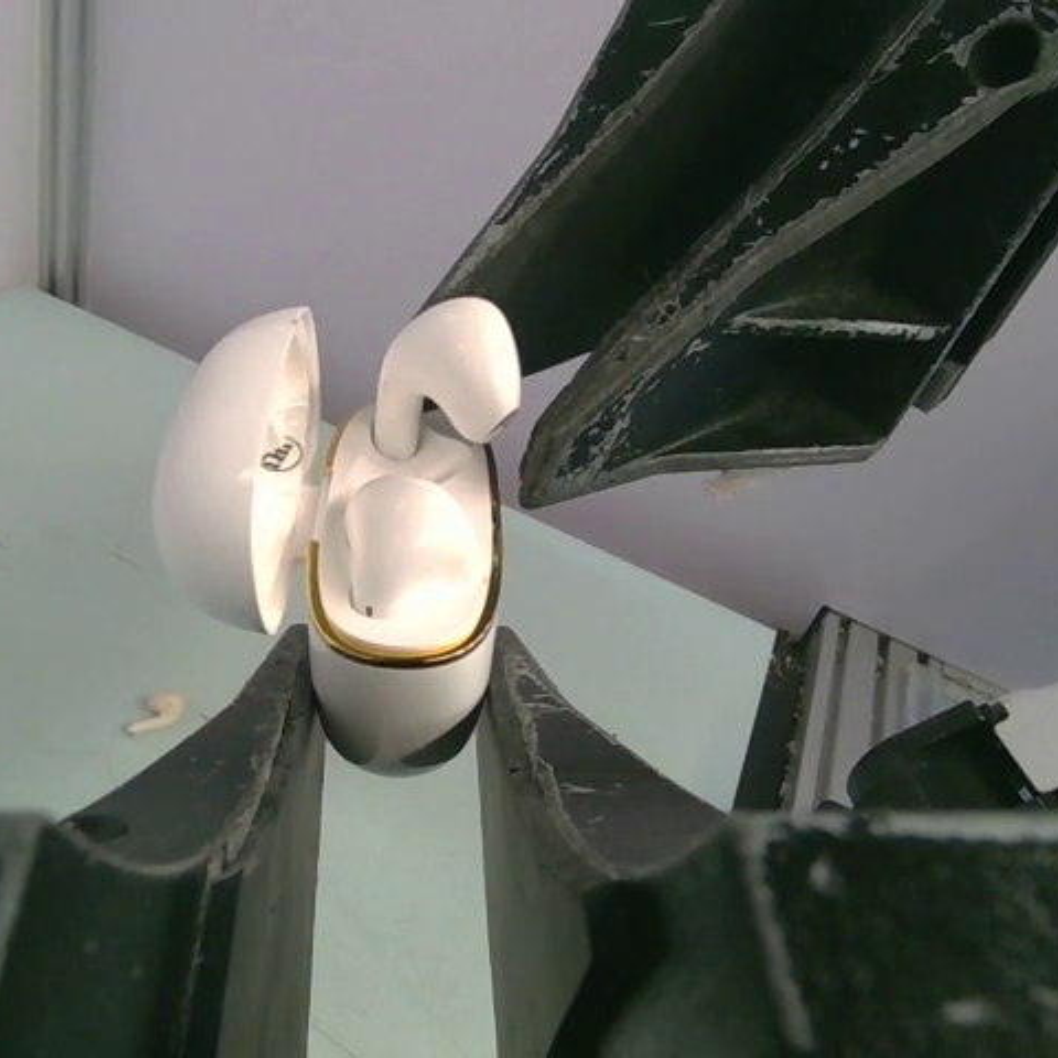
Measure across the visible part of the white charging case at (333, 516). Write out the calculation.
Physical span ≈ 4.8 cm
Edges: (196, 373), (487, 677)
Apparent span = sqrt((487 - 196)^2 + (677 - 373)^2) = 421 px
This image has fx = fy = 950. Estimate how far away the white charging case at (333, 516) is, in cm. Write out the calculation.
Depth = focal length * physical span / apparent span = 950 * 4.8 / 421 = 10.8 cm
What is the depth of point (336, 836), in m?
0.461
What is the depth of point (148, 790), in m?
0.085
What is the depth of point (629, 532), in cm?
76.6
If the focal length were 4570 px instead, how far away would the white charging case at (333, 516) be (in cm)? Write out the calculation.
Depth = focal length * physical span / apparent span = 4570 * 4.8 / 421 = 52.1 cm
